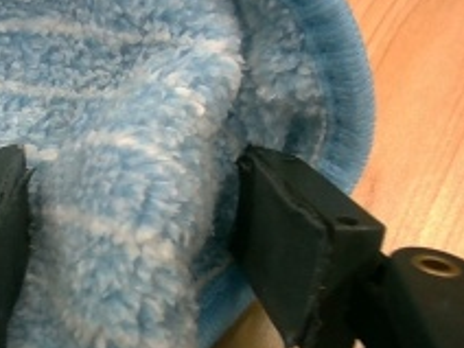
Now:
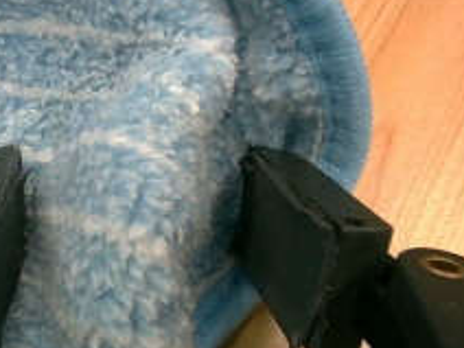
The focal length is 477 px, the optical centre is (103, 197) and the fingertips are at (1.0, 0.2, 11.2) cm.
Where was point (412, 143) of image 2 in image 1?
[416, 148]
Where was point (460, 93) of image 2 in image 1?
out of view
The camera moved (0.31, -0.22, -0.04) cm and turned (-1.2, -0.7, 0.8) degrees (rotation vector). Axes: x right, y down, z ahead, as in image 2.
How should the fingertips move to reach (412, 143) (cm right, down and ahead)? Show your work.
Match in image 1: (416, 148)
Lens distortion: small, but the parallax is too slight for a reliable depth
Depth ~ 11.5 cm
Right of the camera = (x - centre x) * depth / focal length = (412 - 103) * 11.5 / 477 = 7.4 cm
Down from the camera = (y - centre y) * depth / focal length = (143 - 197) * 11.5 / 477 = -1.3 cm
From the fingertips = (right, down, depth) - fingertips = (7.4, -1.3, 11.5) - (1.0, 0.2, 11.2) = (6.4, -1.5, 0.3) cm
Between the fingers? no
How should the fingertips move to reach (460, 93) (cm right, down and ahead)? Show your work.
Match in image 1: out of view, so can't triangulate
Depth ~ 11.9 cm
Right of the camera = (x - centre x) * depth / focal length = (460 - 103) * 11.9 / 477 = 8.9 cm
Down from the camera = (y - centre y) * depth / focal length = (93 - 197) * 11.9 / 477 = -2.6 cm
From the fingertips = (right, down, depth) - fingertips = (8.9, -2.6, 11.9) - (1.0, 0.2, 11.2) = (7.9, -2.8, 0.7) cm
Between the fingers? no
